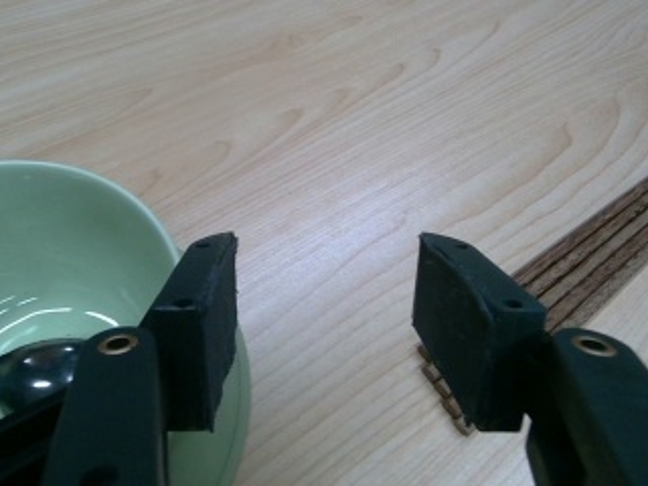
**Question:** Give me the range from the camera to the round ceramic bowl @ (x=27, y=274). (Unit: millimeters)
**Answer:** Roughly 156mm.

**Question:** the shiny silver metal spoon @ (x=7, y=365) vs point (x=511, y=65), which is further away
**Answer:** It's point (x=511, y=65).

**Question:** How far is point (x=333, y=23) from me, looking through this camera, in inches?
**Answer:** Somewhere near 12.4in.

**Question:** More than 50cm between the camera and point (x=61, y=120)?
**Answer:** nope

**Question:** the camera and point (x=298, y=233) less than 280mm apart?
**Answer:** yep

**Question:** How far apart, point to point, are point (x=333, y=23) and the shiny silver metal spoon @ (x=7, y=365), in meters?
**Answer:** Just about 0.288m.

